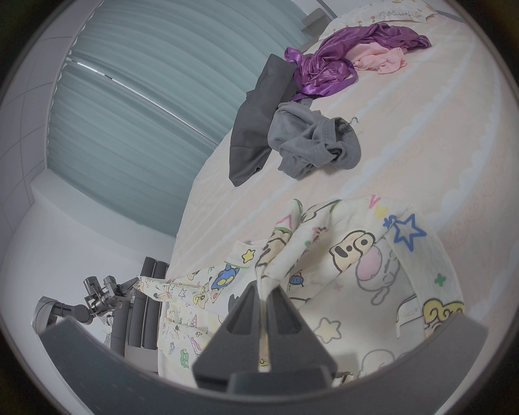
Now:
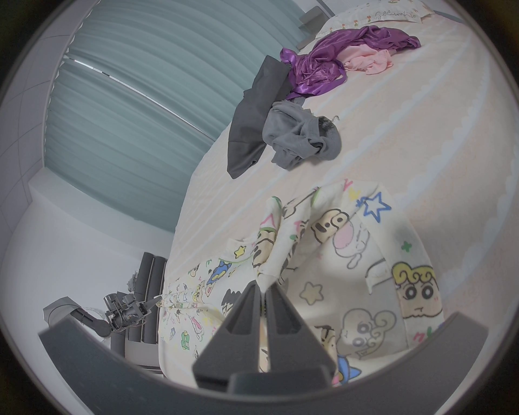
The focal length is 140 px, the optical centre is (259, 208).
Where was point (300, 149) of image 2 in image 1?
[314, 156]
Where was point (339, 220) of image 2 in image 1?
[363, 242]
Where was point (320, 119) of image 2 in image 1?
[336, 121]
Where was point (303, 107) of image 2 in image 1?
[311, 109]
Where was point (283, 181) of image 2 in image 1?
[292, 192]
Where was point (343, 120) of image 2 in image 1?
[361, 123]
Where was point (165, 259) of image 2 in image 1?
[166, 265]
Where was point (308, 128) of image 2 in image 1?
[322, 131]
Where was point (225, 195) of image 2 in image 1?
[226, 204]
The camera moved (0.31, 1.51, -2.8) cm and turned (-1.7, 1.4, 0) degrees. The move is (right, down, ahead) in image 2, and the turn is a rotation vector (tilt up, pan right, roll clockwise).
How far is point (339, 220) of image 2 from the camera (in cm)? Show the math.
Match in image 1: (363, 242)
Lens distortion: too large to triangulate
Depth: about 12.0 cm
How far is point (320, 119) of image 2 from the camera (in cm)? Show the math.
Match in image 1: (336, 121)
Lens distortion: too large to triangulate
Depth: about 15.4 cm
